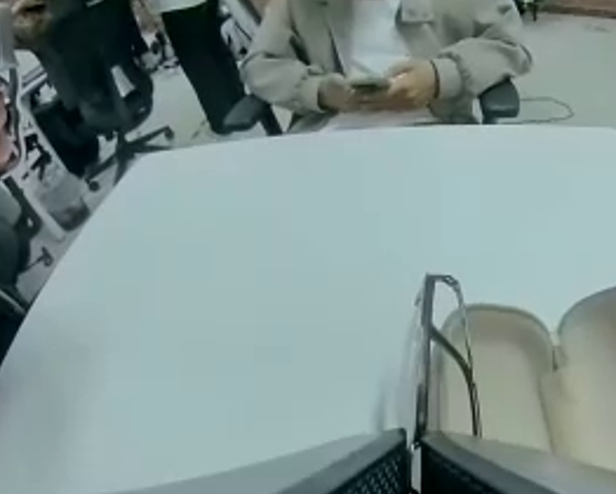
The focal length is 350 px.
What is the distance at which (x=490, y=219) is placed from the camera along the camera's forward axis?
0.841ft

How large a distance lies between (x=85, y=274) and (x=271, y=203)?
0.196 meters

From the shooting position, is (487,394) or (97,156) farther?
(97,156)

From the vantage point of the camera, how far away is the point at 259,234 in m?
0.314

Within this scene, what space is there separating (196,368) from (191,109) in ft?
10.116

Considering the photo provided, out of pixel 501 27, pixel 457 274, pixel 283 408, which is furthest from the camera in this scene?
pixel 501 27

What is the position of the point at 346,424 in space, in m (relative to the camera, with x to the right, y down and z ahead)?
(0.018, 0.098, 0.184)

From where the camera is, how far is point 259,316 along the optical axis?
0.831 feet

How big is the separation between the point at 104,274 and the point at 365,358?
0.263 m

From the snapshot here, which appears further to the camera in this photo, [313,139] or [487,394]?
[313,139]

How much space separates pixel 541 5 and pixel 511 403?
5.044 metres

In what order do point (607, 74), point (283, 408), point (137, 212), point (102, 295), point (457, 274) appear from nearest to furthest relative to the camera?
1. point (283, 408)
2. point (457, 274)
3. point (102, 295)
4. point (137, 212)
5. point (607, 74)

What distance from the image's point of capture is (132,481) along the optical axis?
19.3cm

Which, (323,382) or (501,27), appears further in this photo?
(501,27)

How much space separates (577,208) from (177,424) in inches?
13.31

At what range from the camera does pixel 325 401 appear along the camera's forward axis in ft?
0.647

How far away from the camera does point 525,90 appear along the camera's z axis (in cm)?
205.7

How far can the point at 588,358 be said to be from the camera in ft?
0.462

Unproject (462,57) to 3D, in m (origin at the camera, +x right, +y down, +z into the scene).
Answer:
(0.298, -0.403, 0.645)

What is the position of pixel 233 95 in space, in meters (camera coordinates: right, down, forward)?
(-0.521, -0.998, 2.357)

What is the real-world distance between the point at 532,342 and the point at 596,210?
0.161m

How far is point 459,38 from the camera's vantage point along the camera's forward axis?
2.347 feet

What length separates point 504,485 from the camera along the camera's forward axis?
6.1cm
